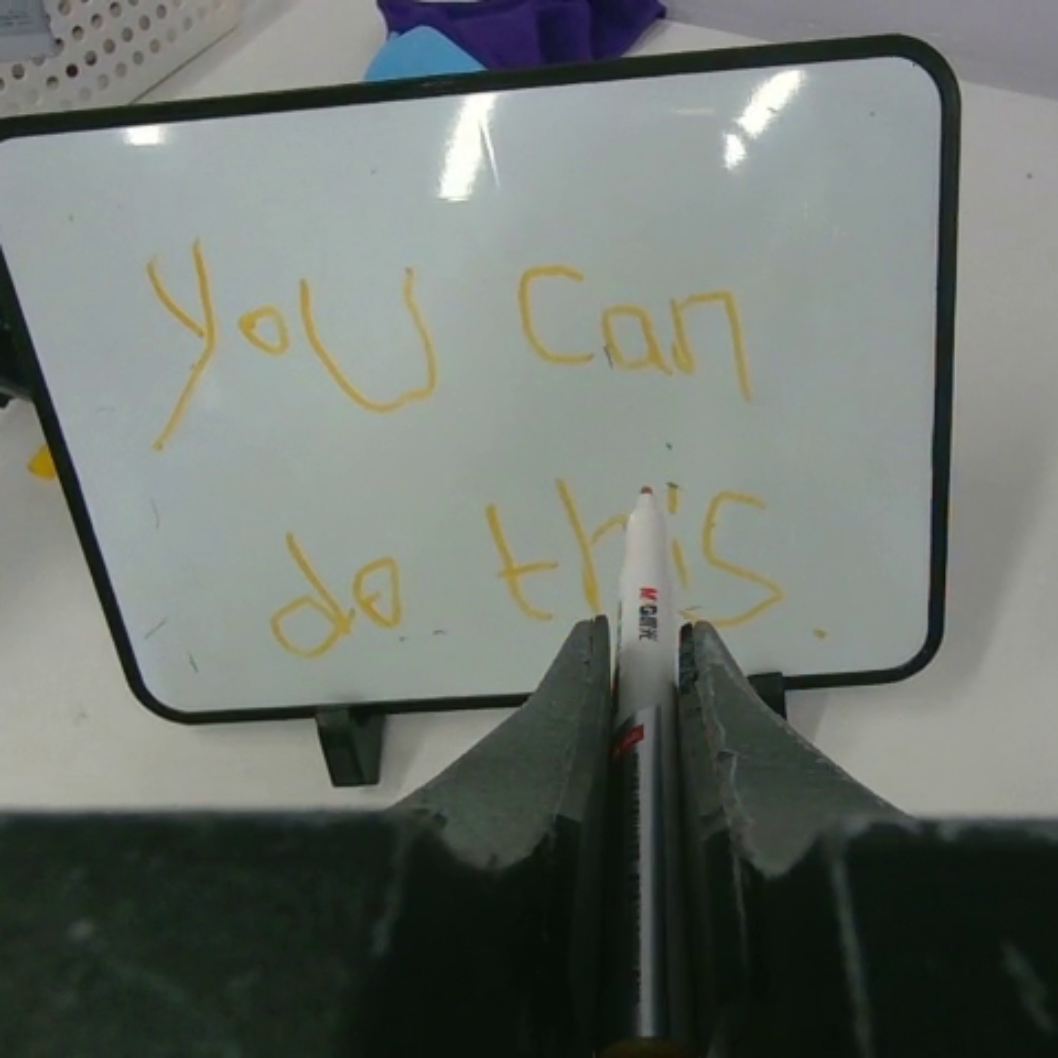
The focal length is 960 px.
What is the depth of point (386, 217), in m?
0.29
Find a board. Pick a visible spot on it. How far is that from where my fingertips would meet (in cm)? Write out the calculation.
Where the fingertips would meet: pixel (648, 640), depth ≈ 15.0 cm
Board: pixel (419, 309), depth ≈ 29.8 cm
Forward = object depth − fingertip depth = 29.8 − 15.0 = 14.8 cm
Right of the fingertips ≈ -7.3 cm
Down from the fingertips ≈ -8.7 cm
Distance = √(forward² + right² + down²) = √(14.8² + (-7.3)² + (-8.7)²) = 18.7 cm
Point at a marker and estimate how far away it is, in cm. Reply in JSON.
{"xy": [646, 953], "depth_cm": 8.6}
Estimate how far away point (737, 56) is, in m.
0.27
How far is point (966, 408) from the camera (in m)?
0.45
